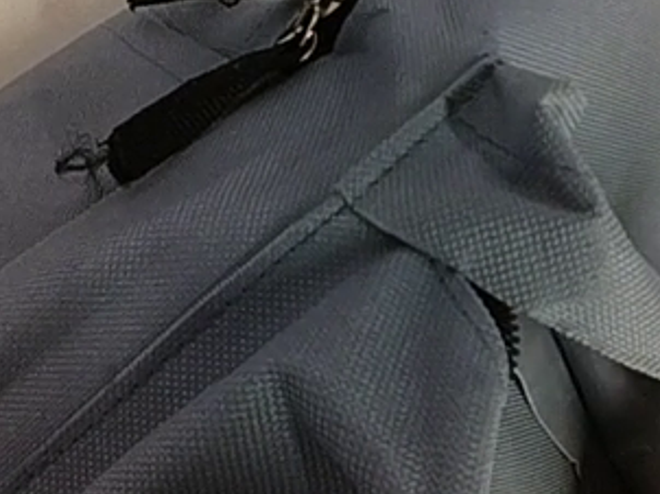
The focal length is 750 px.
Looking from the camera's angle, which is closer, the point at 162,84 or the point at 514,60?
the point at 514,60

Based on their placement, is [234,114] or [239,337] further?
[234,114]

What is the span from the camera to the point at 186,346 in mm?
119

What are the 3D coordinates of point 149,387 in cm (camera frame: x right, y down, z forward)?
(-3.0, 2.3, 11.8)

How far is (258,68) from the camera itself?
5.74 inches

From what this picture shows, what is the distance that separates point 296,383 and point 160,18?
0.389 ft

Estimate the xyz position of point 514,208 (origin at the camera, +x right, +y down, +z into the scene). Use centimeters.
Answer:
(2.9, -0.6, 11.5)

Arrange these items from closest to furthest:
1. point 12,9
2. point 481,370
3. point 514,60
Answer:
point 481,370, point 514,60, point 12,9

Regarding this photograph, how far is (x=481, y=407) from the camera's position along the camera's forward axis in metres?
0.098

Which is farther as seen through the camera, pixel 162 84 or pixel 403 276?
pixel 162 84

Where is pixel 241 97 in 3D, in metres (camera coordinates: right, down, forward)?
(-0.018, -0.029, 0.145)

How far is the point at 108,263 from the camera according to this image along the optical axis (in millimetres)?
129

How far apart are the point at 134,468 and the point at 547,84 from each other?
9.4 cm

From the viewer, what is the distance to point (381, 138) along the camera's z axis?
0.413 feet

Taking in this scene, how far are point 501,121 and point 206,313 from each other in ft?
0.193

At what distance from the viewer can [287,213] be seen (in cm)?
12.3

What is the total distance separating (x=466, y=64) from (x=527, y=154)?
0.074ft

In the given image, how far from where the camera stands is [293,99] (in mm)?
140

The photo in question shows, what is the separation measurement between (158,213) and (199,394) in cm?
3.4

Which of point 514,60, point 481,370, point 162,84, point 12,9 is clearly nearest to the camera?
point 481,370

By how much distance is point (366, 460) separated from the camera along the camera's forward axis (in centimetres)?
9.6

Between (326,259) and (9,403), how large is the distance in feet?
0.212

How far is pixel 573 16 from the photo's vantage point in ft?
0.483
